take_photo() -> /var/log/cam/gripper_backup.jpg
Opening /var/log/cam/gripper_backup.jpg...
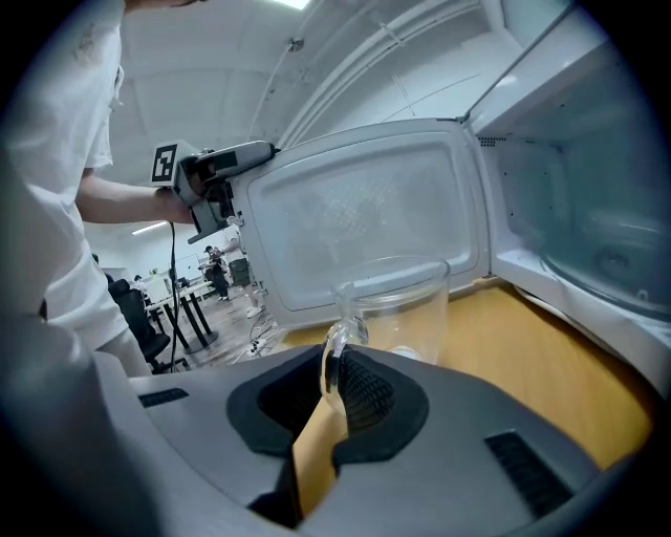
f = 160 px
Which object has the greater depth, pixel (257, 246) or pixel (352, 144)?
pixel (257, 246)
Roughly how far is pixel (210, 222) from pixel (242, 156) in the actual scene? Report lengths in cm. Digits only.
10
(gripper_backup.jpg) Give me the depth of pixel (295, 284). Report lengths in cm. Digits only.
22
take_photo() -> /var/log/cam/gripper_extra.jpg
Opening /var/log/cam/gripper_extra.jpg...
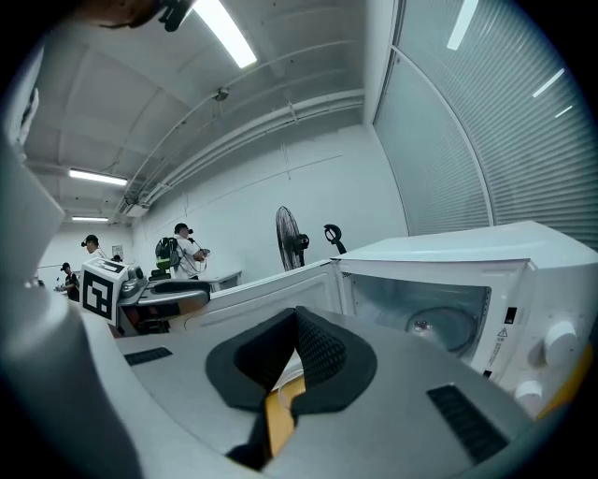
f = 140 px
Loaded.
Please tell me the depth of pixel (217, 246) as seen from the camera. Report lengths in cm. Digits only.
238
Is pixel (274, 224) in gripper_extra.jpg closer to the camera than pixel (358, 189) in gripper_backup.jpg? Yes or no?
No
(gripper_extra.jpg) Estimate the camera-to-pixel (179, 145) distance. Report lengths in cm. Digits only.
198
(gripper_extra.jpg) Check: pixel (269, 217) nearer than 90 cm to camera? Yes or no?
No
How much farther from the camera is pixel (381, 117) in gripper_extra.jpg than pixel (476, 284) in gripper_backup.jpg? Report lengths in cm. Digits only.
98
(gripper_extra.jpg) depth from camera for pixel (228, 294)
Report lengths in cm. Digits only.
21
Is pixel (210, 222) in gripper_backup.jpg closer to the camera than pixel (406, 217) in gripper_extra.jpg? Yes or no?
Yes
